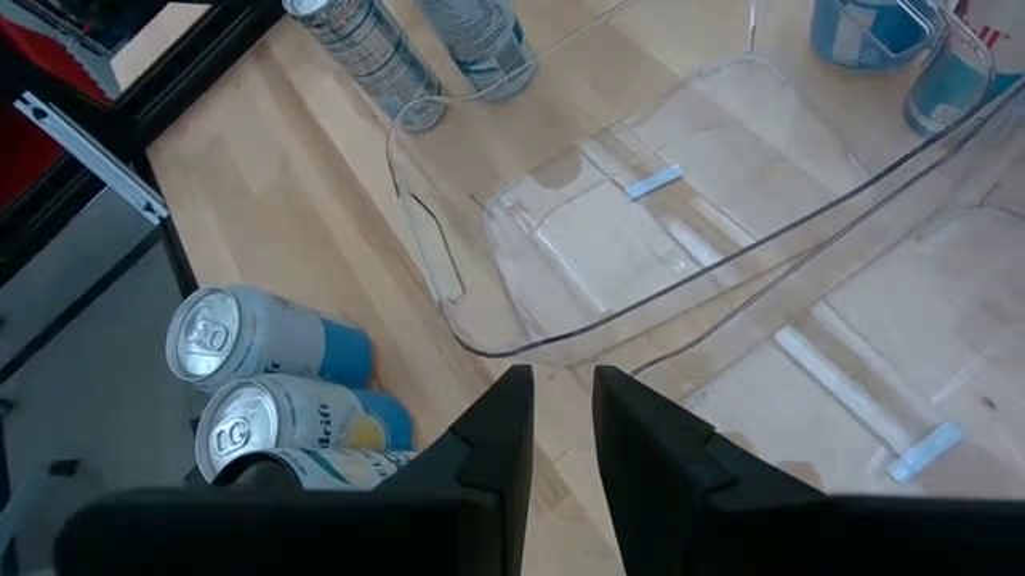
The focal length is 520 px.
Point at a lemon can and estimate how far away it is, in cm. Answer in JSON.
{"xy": [276, 410], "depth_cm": 25.6}
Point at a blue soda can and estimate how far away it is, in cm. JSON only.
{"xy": [952, 80], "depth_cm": 25.6}
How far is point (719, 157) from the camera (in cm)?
33.9
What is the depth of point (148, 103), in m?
0.58
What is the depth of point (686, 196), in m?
0.34
